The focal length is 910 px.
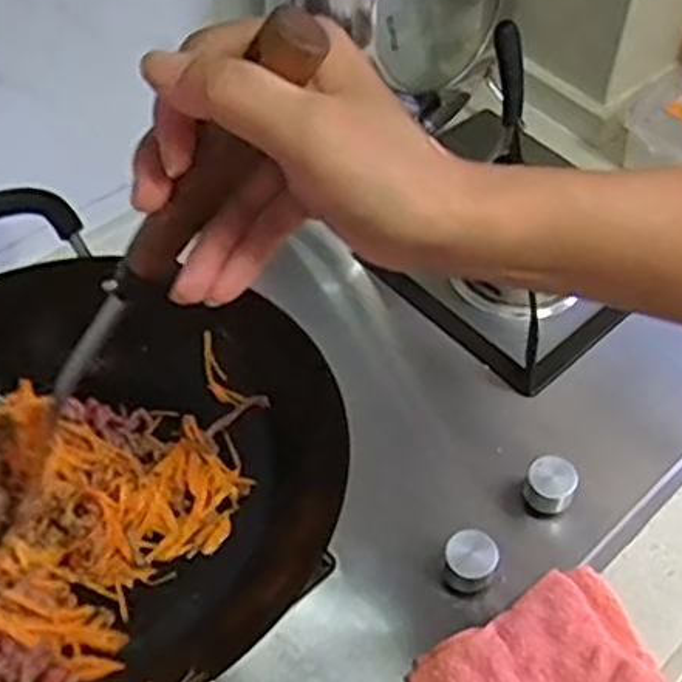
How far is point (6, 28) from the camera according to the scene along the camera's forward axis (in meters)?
0.642

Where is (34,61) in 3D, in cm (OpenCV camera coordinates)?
(-21.2, -19.7, 66.2)

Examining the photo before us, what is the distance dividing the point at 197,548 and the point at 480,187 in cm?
37.5

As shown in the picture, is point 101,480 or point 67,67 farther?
point 67,67

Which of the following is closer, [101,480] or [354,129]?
[354,129]

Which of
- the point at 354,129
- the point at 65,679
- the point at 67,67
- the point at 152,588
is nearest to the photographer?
the point at 354,129

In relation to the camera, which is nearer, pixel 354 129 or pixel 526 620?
pixel 354 129

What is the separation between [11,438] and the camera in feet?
1.719

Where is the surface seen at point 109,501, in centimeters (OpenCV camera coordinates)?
(-14.2, 10.0, 58.9)

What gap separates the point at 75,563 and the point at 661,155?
642 millimetres

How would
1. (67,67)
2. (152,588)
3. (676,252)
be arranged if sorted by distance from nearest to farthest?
(676,252) → (152,588) → (67,67)

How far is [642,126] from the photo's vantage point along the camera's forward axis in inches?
34.20

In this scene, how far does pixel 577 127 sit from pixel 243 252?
0.678 m

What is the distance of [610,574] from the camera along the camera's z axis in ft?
2.103

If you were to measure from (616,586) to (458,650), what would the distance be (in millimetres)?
132

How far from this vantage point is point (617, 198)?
1.053 ft

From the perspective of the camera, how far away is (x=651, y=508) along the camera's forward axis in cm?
67.9

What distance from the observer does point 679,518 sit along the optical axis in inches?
26.42

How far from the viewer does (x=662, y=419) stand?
3.066ft

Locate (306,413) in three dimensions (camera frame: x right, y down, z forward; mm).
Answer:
(-20, 46, 586)

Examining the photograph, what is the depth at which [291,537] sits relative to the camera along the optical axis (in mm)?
592

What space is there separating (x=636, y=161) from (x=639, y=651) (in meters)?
0.495

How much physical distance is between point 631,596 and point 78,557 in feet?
1.233
